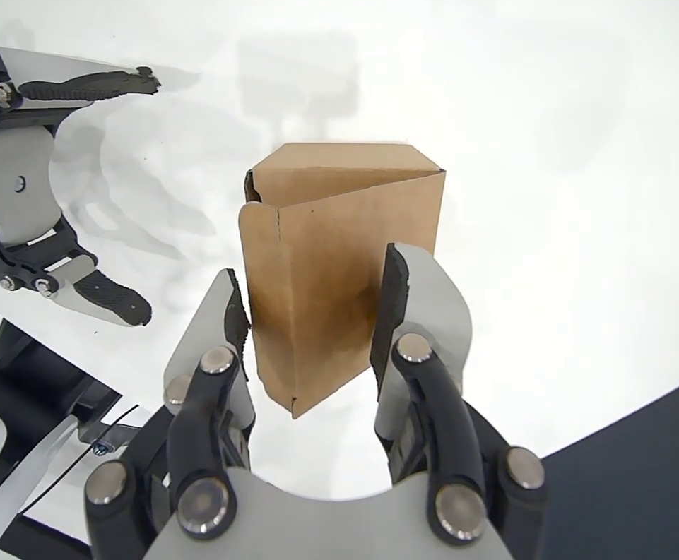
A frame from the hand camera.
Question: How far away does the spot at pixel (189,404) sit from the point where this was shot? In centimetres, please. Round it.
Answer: Depth: 7 centimetres.

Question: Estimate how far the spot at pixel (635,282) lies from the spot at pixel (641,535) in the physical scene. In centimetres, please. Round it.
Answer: They're about 24 centimetres apart.

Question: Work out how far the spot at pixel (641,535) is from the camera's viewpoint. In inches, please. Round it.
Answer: The spot at pixel (641,535) sits about 11 inches away.

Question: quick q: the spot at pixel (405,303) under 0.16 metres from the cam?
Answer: Yes.

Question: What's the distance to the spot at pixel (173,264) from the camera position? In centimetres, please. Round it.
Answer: Approximately 25 centimetres.

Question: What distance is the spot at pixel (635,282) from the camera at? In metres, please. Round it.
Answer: 0.24 metres, roughly.

